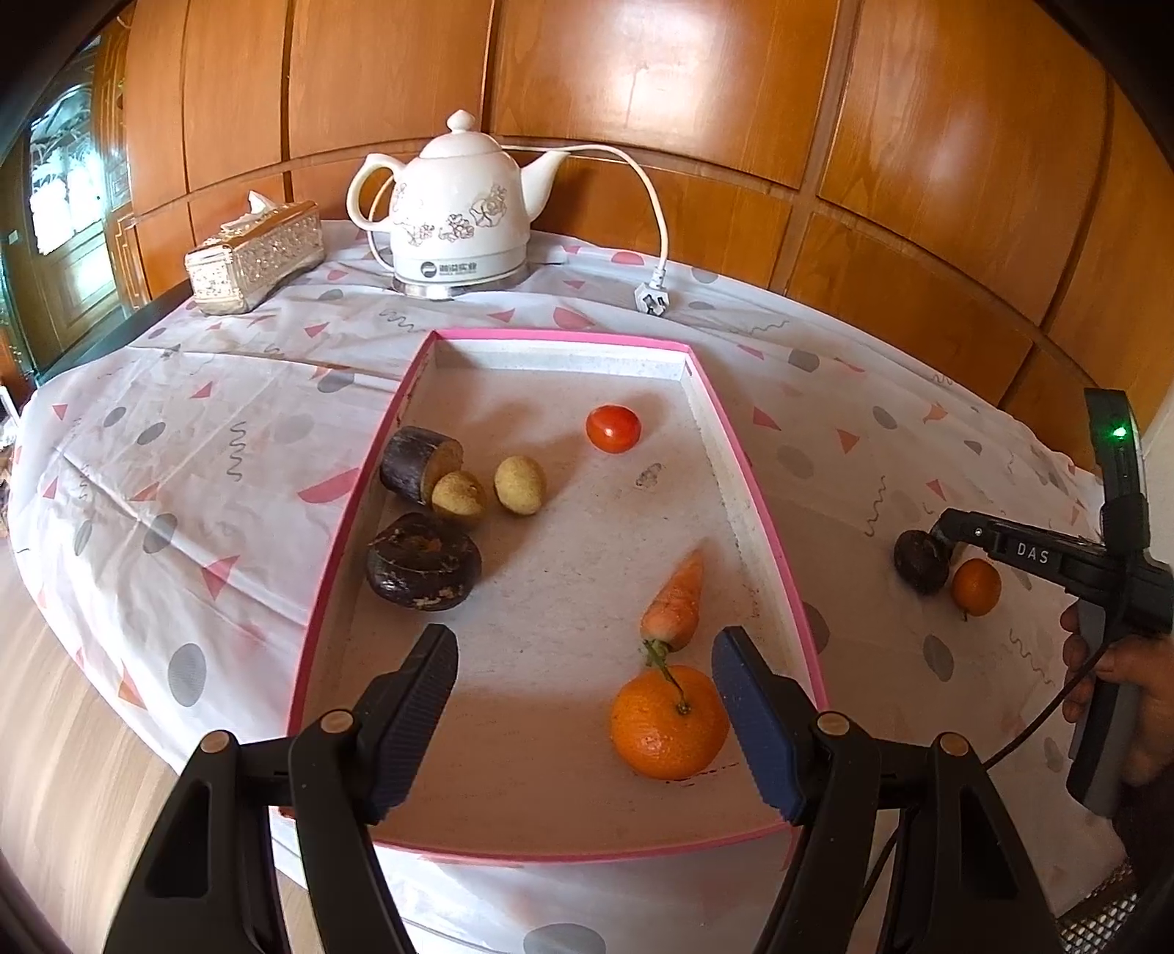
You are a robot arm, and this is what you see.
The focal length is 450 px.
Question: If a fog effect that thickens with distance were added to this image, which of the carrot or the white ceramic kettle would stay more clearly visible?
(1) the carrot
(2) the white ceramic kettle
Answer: (1) the carrot

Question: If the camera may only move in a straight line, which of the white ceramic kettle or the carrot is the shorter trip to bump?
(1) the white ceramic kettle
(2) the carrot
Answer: (2) the carrot

